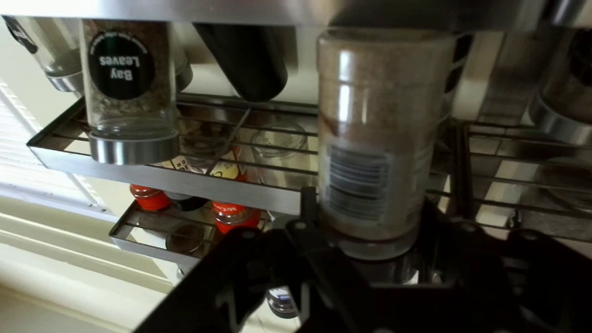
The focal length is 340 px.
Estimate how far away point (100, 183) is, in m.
0.417
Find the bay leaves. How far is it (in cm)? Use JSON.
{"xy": [122, 74], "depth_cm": 16.0}
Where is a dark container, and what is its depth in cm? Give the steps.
Pixel: (254, 64)
Endpoints: (221, 69), (275, 33)
Span in pixels = sqrt((275 - 221)**2 + (69 - 33)**2) = 65 px
Real span ~ 3.8 cm
Distance from the camera = focal length * real span / span in pixels = 340 * 3.8 / 65 = 19.9 cm
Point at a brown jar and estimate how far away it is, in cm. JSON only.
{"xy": [377, 116], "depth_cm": 10.8}
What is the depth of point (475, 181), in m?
0.209
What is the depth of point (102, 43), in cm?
15.6
